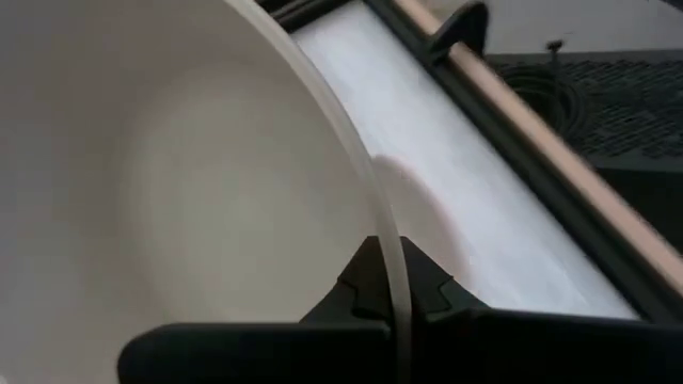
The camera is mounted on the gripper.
Of the point at <31, 202> and the point at <390, 63>, which lies nearer to the camera?
Answer: point at <31, 202>
Identify whichever of the point at <179, 316> and the point at <441, 70> lies farther from the camera.
Answer: point at <441, 70>
Which one is less deep in the scene, the point at <18, 29> or the point at <607, 226>?
Answer: point at <18, 29>
Let me know the depth of the point at <537, 307>. (in millimeters) Roughly is fine.
Answer: 233
What's the 3D distance the point at <390, 63> to the point at <441, 70>? (in millimeters) Roughly is fine.
Answer: 63
